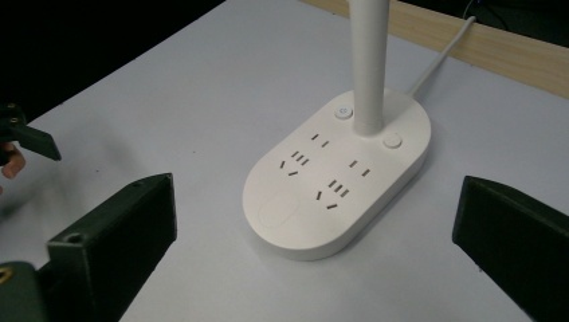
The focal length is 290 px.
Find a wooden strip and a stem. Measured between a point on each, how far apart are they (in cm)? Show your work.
Wooden strip: pixel (510, 50), depth ≈ 30.4 cm
Stem: pixel (368, 61), depth ≈ 18.6 cm
Offset in the image plane ≈ 19.2 cm
Depth offset = 30.4 - 18.6 = 11.8 cm
Total distance = √(offset in the image plane² + depth offset²) = √(19.2² + 11.8²) = 22.5 cm
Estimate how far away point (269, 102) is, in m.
0.339
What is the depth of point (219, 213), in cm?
27.3
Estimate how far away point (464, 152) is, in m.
0.249
